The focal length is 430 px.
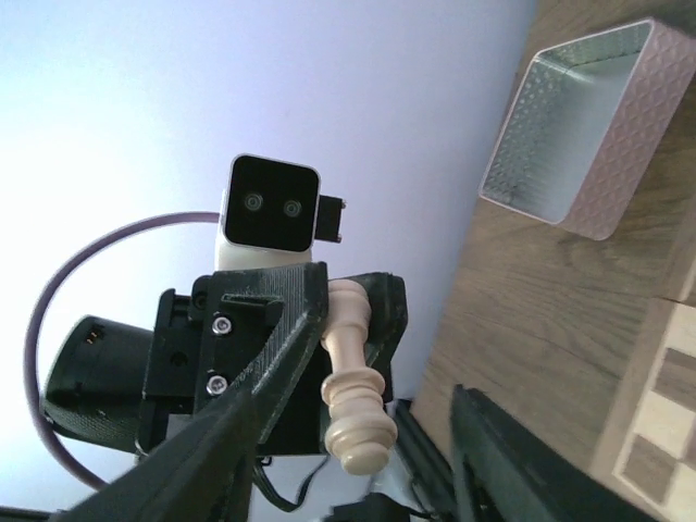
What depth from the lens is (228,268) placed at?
0.20m

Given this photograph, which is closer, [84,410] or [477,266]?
[84,410]

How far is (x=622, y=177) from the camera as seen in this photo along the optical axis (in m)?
0.35

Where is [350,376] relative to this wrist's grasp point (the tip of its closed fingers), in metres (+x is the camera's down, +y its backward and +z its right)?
(-0.008, -0.003, 0.000)

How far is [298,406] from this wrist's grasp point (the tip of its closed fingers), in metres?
0.07

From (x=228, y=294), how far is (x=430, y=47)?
636mm

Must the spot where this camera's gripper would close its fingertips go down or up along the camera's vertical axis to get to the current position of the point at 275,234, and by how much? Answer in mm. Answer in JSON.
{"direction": "up", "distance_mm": 47}

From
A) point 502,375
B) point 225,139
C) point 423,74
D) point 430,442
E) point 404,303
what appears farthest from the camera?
point 423,74

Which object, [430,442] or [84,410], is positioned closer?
[84,410]

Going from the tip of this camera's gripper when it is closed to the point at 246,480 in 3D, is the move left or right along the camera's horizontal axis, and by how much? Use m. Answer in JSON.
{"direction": "left", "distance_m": 0.023}

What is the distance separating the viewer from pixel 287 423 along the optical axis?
15.7cm

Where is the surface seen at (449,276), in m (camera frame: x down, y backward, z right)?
(0.026, -0.699, 0.171)

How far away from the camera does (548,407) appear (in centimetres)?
38.3

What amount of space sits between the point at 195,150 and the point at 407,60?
1.152 ft

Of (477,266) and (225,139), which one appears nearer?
(477,266)

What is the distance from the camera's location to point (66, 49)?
0.57 metres

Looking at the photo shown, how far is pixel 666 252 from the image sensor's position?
312 millimetres

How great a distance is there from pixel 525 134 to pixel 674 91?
0.581ft

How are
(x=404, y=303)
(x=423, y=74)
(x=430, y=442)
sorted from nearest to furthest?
(x=404, y=303), (x=430, y=442), (x=423, y=74)

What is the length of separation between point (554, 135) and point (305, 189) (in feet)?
1.31

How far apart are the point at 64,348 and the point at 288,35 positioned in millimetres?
559

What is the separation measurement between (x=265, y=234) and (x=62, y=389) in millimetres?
125

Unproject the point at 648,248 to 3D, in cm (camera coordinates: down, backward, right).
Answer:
(-1.0, -32.7, 23.6)

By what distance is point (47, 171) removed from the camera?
576 millimetres

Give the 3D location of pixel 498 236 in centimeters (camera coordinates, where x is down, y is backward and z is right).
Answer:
(-3.1, -54.0, 19.5)

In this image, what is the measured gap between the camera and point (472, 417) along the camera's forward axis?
0.08m

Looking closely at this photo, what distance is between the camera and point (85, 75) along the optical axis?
22.58 inches
